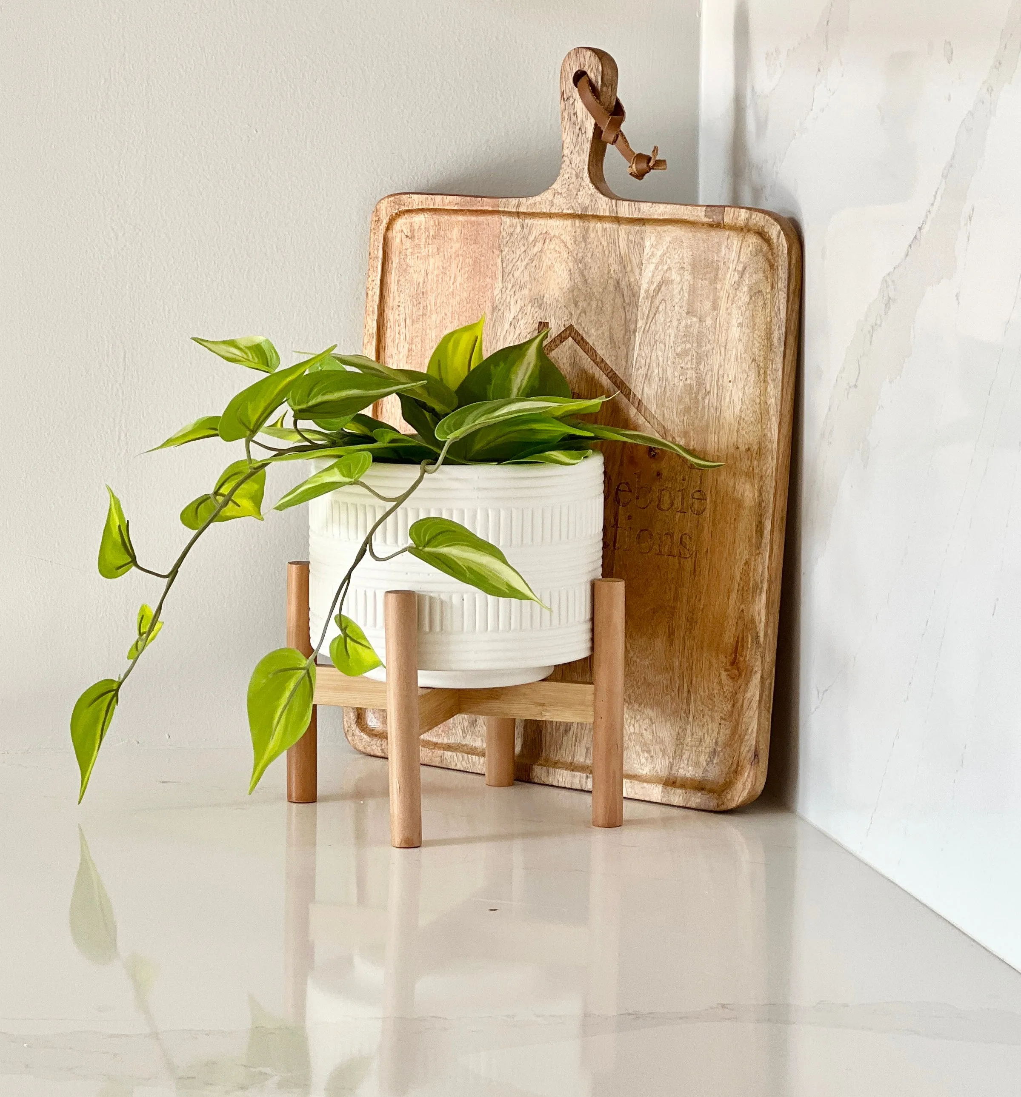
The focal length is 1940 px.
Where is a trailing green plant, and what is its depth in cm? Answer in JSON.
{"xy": [353, 442], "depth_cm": 107.5}
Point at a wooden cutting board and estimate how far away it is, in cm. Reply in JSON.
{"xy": [674, 384], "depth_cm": 114.1}
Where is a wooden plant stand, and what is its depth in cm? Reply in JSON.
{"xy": [469, 702], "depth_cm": 112.1}
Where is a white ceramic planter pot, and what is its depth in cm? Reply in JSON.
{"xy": [451, 607], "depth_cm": 104.4}
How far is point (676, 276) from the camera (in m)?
1.139
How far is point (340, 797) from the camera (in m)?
1.156
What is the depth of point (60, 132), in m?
1.183
